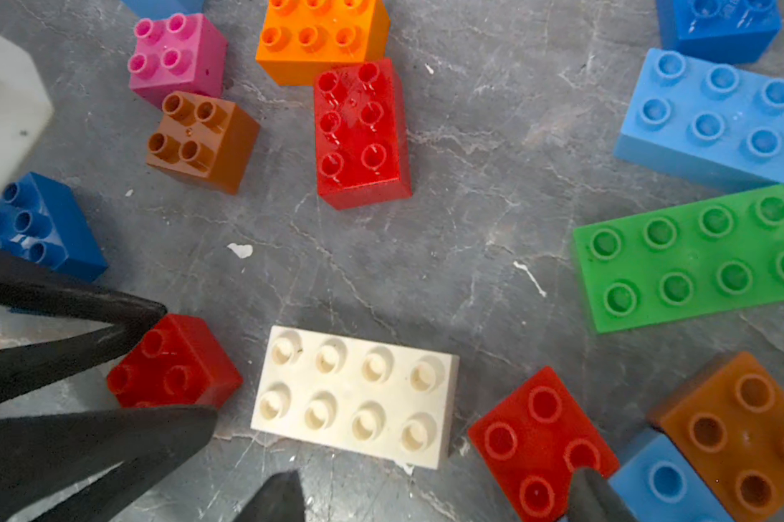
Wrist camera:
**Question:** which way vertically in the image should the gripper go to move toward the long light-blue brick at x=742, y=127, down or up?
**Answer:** Up.

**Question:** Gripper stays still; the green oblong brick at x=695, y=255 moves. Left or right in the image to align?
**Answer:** Left.

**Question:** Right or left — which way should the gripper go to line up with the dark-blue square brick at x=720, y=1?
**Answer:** Right.

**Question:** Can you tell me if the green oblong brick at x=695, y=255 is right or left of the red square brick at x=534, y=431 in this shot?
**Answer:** Right.

